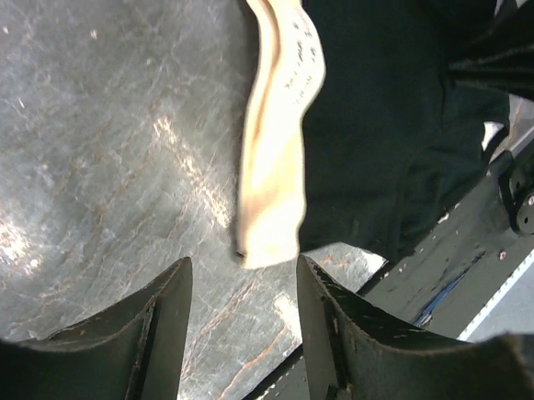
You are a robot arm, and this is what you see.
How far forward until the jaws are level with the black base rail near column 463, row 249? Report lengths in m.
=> 0.097 metres
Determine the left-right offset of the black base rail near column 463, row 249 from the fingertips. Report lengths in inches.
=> right 7.4 inches
